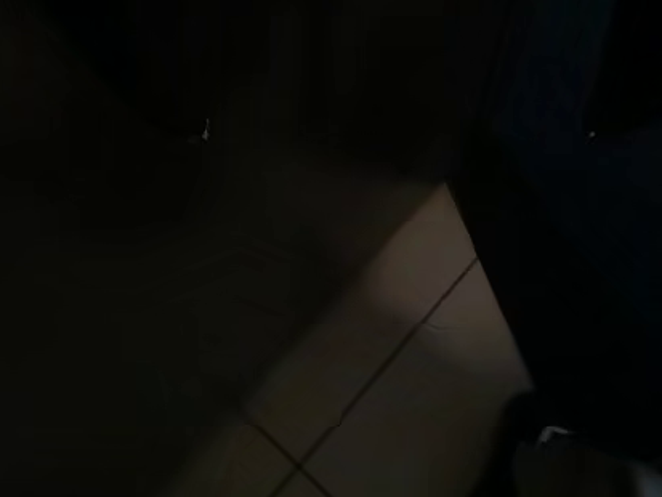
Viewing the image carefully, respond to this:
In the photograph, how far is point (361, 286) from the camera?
661 millimetres

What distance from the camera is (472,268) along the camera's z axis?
67.4 cm

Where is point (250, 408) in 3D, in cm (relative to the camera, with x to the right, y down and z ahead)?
(-8.0, 15.8, 64.8)

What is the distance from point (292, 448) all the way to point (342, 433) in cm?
5.1

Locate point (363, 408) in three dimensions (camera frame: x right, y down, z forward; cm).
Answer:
(3.2, 15.8, 64.6)

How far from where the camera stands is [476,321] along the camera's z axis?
65.7 centimetres

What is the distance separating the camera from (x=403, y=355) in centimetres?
64.9

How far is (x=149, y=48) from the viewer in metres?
0.093

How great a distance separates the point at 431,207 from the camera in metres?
0.687

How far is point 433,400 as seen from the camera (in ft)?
2.089

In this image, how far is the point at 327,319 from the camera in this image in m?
0.656

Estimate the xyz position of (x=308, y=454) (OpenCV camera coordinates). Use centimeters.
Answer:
(-2.2, 20.3, 64.6)

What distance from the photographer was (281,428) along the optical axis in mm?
644
